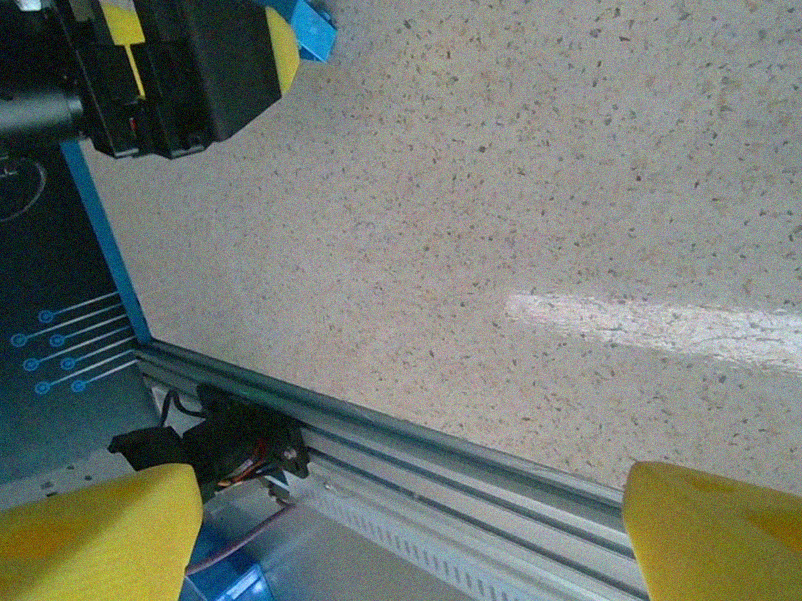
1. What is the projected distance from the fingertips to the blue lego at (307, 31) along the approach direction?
0.233 m.
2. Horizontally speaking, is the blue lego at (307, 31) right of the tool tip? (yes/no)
No.
